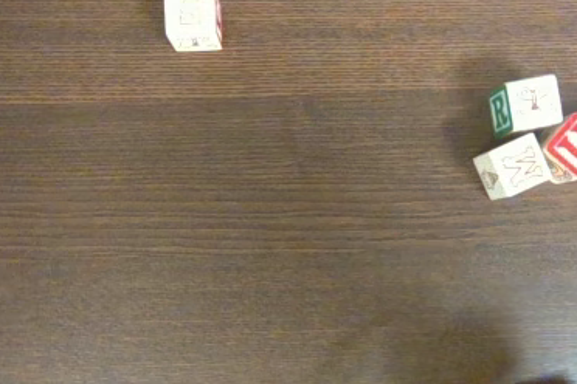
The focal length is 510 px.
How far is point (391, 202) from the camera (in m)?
0.34
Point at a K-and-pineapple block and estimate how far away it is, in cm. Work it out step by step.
Location: (525, 101)
Endpoints: (520, 81), (529, 128)
Size in the image = √((529 - 520)² + (128 - 81)²) = 48 px
Actual size ≈ 2.9 cm
Distance = focal length · actual size / size in the image = 510 · 2.9 / 48 = 30.8 cm
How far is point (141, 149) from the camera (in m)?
0.34
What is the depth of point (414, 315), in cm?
33.9
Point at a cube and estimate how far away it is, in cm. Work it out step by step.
Location: (193, 11)
Endpoints: (165, 17), (221, 17)
Size in the image = 221 - 165 = 56 px
Actual size ≈ 3.4 cm
Distance = focal length · actual size / size in the image = 510 · 3.4 / 56 = 31.0 cm
